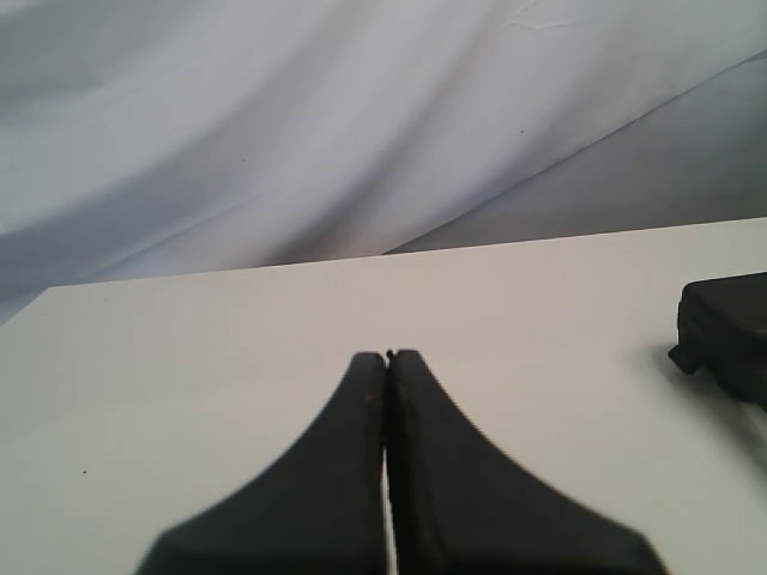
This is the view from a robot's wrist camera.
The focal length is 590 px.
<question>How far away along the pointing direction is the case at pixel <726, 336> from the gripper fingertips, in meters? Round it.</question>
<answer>0.26 m.</answer>
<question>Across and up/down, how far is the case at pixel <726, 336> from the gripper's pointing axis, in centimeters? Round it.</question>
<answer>23 cm right and 12 cm down.</answer>
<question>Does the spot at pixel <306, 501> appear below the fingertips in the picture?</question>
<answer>Yes.</answer>
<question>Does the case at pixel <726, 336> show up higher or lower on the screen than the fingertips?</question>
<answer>Higher.</answer>
